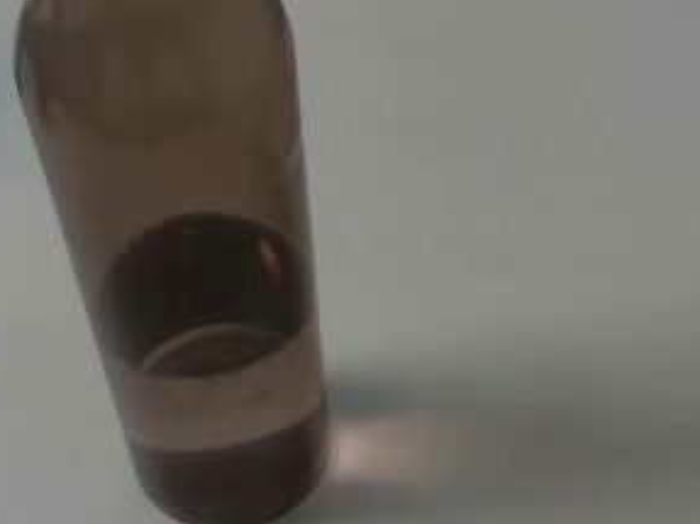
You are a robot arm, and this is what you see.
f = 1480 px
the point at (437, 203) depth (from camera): 540 millimetres
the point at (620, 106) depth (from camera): 572 millimetres
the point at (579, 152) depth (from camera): 555 millimetres
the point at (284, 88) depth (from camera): 334 millimetres
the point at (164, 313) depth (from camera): 359 millimetres
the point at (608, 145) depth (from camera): 557 millimetres
